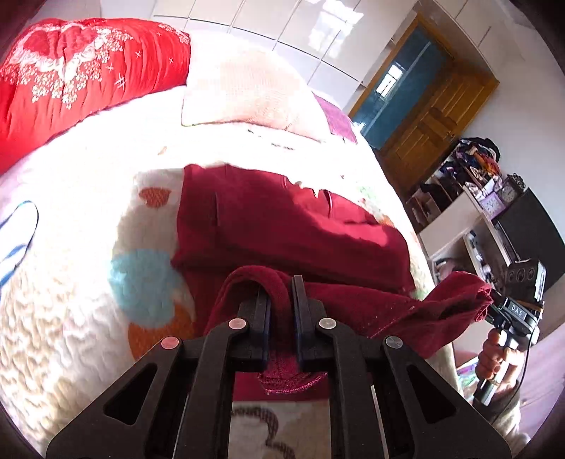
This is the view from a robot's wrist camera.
Question: Checking: how far is pixel (383, 144) from my camera right now (cm)?
Answer: 294.0

Question: am i right that pixel (430, 224) is further from camera than pixel (262, 211)
Answer: yes

Question: Less than 40 cm from the camera: is that where pixel (319, 114) is?
Answer: no

Question: what is distance of pixel (461, 241) to the camera
In cm, please.
Answer: 125.1

Question: the depth at pixel (225, 177) (cm)?
Answer: 30.8

Question: Is pixel (119, 166) less than 10 cm out from the lens?
Answer: no

